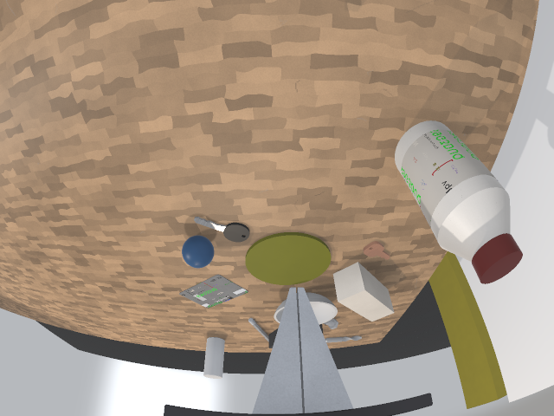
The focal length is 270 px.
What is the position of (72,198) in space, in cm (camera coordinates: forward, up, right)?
(22.0, 1.0, -21.1)

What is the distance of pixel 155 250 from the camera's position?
277mm

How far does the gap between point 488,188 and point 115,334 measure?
2.290ft

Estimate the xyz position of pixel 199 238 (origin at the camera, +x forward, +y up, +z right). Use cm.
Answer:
(24.4, -2.9, -7.3)

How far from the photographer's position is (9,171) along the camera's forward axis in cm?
18.9

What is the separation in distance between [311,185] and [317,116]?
6.2 cm

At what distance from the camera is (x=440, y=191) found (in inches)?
5.50

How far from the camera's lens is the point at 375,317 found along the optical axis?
0.327 meters

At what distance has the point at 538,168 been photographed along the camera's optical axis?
36.0 cm

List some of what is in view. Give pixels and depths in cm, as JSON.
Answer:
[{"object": "ball", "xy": [197, 251], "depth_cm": 23.6}, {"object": "block", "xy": [363, 292], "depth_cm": 27.3}, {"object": "coaster", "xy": [287, 258], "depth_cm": 28.1}, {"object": "card", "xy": [214, 291], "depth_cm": 33.5}, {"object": "bottle", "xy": [459, 198], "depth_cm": 12.6}, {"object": "bolt", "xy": [331, 323], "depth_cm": 39.7}]

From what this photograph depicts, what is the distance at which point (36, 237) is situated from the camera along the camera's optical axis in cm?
26.5

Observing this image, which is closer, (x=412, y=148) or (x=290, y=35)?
(x=290, y=35)

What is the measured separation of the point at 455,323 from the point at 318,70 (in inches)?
68.18

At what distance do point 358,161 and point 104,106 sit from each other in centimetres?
20.2

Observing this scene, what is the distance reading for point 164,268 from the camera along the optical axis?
300mm

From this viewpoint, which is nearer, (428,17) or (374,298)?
(428,17)

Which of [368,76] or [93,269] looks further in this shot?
[93,269]

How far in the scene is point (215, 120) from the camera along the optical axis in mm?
177
